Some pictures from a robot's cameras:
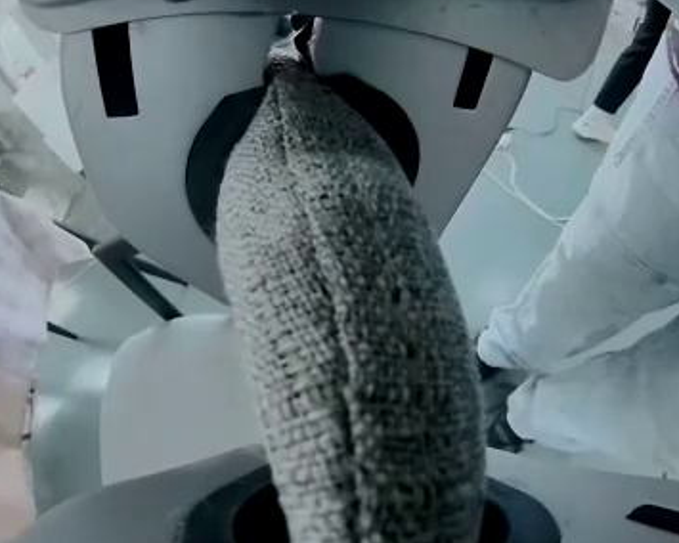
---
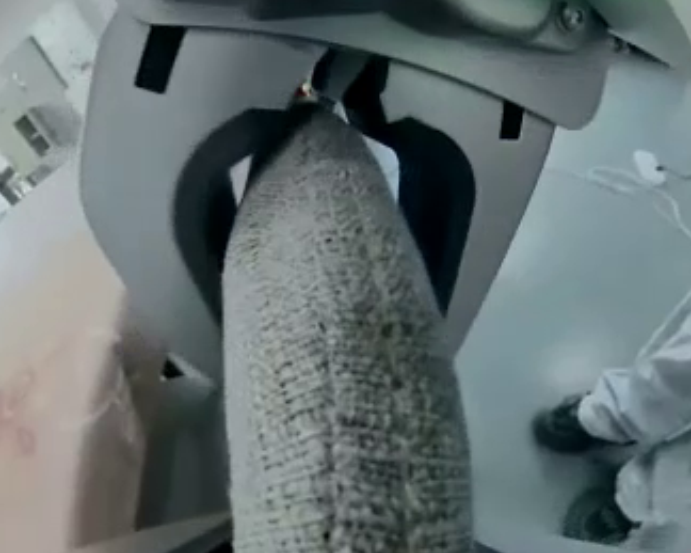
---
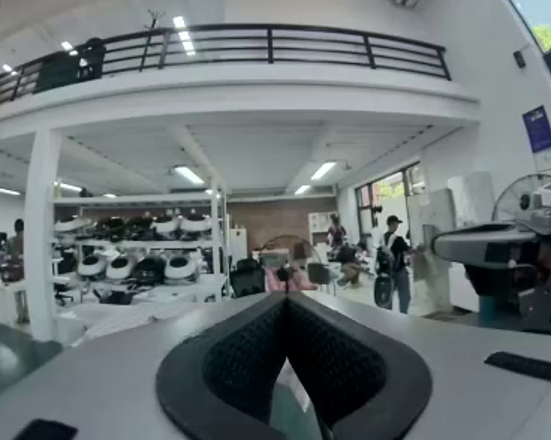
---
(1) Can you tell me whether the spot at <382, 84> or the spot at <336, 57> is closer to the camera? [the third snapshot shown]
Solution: the spot at <382, 84>
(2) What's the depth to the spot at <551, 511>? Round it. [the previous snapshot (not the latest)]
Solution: 0.54 meters
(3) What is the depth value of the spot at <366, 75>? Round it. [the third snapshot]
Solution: 2.04 meters
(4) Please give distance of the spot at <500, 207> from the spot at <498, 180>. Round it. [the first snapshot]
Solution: 0.14 meters
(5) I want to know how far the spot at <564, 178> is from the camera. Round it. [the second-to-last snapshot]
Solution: 1.26 meters
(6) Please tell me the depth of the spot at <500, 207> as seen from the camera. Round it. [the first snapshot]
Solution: 0.98 meters
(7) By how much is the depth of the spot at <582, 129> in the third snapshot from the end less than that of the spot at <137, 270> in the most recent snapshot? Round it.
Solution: 1.02 meters
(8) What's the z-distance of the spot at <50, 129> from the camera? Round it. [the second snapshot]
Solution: 2.24 meters
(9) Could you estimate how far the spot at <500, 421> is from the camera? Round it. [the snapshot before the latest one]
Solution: 0.73 meters
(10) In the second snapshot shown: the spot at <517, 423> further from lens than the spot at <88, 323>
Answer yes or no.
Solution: yes
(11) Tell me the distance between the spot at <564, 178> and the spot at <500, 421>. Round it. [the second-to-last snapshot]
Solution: 1.08 meters
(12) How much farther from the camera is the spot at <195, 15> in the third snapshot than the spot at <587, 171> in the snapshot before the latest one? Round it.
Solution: 2.77 meters
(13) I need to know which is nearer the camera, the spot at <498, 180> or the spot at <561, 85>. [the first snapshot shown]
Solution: the spot at <498, 180>
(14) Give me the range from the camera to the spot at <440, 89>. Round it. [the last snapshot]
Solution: 2.13 meters
